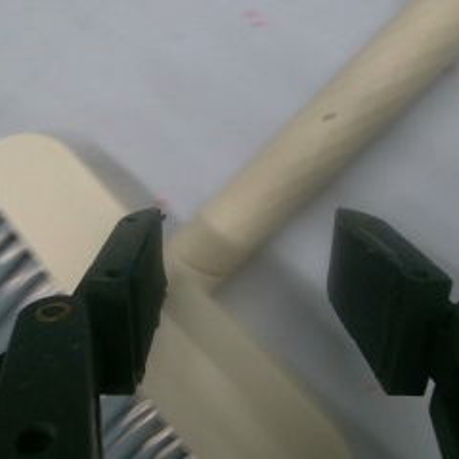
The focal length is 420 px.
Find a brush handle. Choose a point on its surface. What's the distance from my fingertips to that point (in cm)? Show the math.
Where the fingertips would meet: at (246, 253), depth ≈ 11.2 cm
Brush handle: at (435, 27), depth ≈ 13.2 cm
Ahead = object depth - fingertip depth = 13.2 - 11.2 = 2.0 cm
Right of the fingertips ≈ 6.2 cm
Down from the fingertips ≈ -7.1 cm
Straight-line distance = √(ahead² + right² + down²) = √(2.0² + 6.2² + (-7.1)²) = 9.6 cm
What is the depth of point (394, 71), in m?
0.13
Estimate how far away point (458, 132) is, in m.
0.14
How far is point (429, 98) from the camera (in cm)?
14.1
